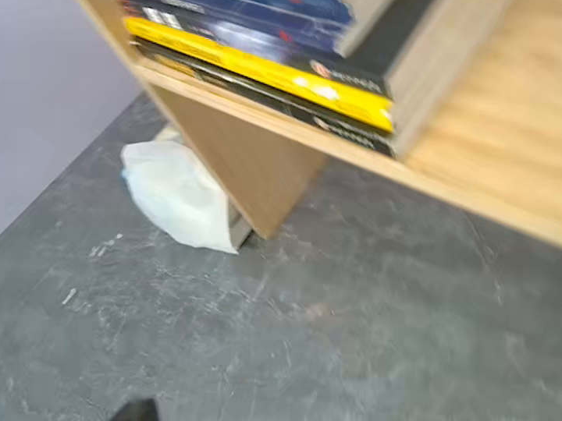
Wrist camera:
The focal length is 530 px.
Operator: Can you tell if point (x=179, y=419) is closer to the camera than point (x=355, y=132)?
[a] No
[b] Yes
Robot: a
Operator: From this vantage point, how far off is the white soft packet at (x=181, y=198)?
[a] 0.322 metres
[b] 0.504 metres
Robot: b
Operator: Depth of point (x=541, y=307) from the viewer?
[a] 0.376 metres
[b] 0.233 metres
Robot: a
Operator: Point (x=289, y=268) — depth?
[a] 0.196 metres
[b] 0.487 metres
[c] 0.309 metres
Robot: b
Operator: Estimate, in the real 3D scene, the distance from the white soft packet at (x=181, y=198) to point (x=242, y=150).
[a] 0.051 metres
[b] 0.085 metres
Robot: b
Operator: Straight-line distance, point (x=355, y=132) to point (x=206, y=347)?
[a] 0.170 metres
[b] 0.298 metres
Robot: b
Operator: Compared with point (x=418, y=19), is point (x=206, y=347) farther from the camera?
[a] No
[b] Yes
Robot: b
